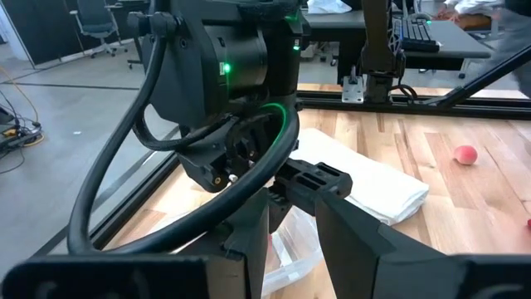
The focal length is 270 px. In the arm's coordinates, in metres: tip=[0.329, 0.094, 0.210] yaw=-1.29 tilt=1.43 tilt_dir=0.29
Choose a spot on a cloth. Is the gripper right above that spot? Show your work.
Cloth: pixel (387, 194)
Where the gripper would land: below the image
Gap right in the image ≈ 0.138 m
Gap up in the image ≈ 0.201 m
Image right, in the arm's axes = (cos(yaw), sin(yaw)) = (cos(-1.29), sin(-1.29)) = (0.277, -0.961)
Image up, in the arm's axes = (-sin(yaw), cos(yaw)) = (0.961, 0.277)
Move = gap right · image right + gap up · image up = 0.138 · (0.277, -0.961) + 0.201 · (0.961, 0.277) = (0.231, -0.077) m
Target = tip + move = (0.329, 0.094) + (0.231, -0.077) = (0.560, 0.017) m
Distance to move = √(0.231² + (-0.077)²) = 0.243 m
Lined up (within 0.02 m)? 0.243 ≥ 0.02, so no
